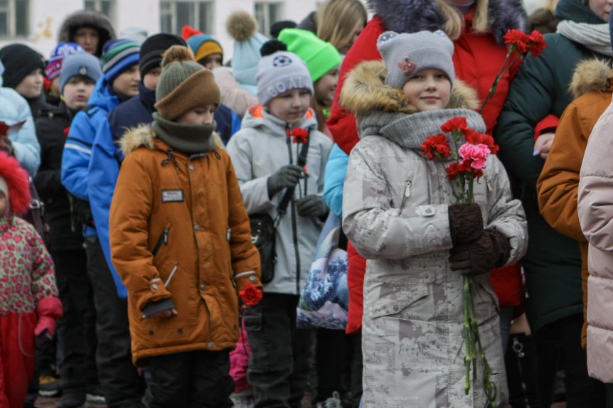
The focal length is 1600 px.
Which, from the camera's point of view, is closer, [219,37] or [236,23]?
[236,23]

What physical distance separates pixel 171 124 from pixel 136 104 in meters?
1.50

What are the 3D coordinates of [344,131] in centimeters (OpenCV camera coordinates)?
(15, -29, 635)

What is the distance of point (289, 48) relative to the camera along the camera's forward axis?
9.34m

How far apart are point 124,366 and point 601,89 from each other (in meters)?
4.15

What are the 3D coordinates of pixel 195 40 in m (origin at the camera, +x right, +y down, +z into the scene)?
(-0.67, -0.99, 9.70)

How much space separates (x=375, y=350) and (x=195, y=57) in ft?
13.2

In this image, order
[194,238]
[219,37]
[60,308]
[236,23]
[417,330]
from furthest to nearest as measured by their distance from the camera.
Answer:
[219,37], [236,23], [60,308], [194,238], [417,330]

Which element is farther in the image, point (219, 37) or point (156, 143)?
point (219, 37)

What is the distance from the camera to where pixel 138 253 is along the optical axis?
714 centimetres

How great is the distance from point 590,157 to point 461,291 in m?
0.84

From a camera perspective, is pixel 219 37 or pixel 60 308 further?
pixel 219 37

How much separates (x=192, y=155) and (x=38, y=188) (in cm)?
305

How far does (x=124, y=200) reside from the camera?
7162 mm

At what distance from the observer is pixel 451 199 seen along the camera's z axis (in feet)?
18.7

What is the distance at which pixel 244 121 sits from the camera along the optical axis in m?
8.38

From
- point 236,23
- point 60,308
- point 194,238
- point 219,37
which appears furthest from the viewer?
point 219,37

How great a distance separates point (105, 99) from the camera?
9195 mm

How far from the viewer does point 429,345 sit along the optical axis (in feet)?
18.1

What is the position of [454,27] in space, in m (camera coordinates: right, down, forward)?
(0.58, -0.70, 6.27)

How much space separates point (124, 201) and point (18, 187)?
197cm

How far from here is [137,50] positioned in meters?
9.32

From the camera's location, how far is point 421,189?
18.6 feet
